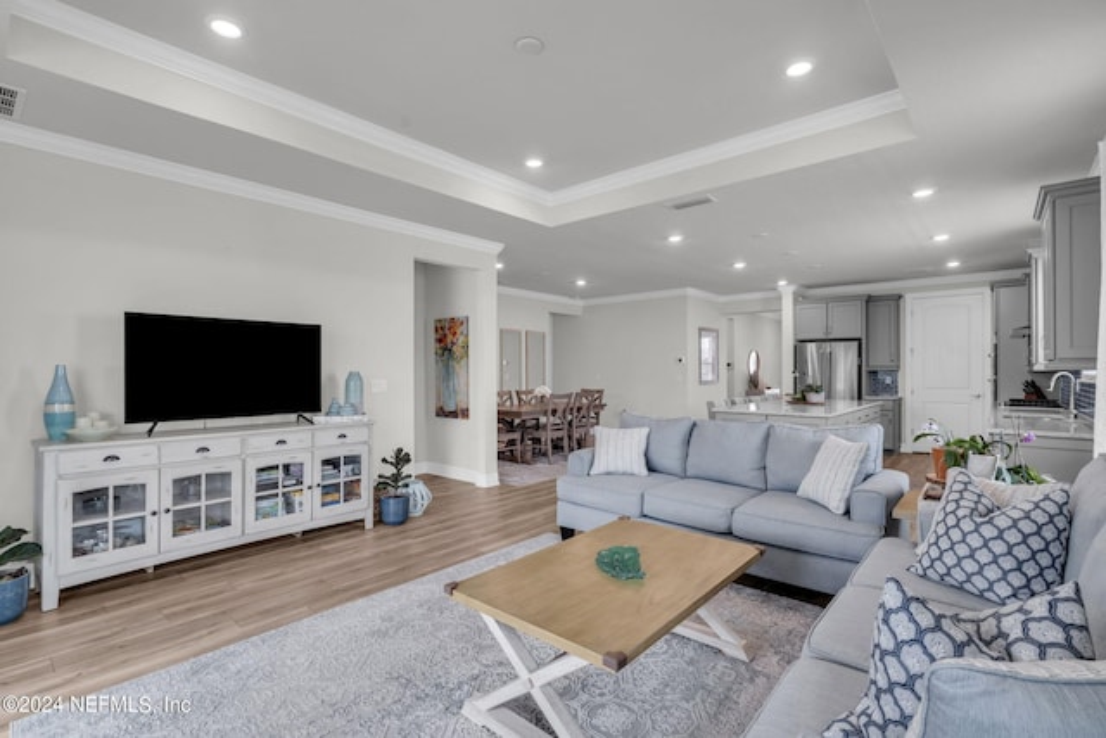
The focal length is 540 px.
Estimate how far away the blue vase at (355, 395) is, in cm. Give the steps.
Opposite edges: (354, 370), (353, 414)
Physical span ~ 36.1 cm
Span in the image = sqrt((354 - 353)**2 + (414 - 370)**2) = 44 px
Depth = focal length * physical span / span in the image = 540 * 36.1 / 44 = 443.0 cm
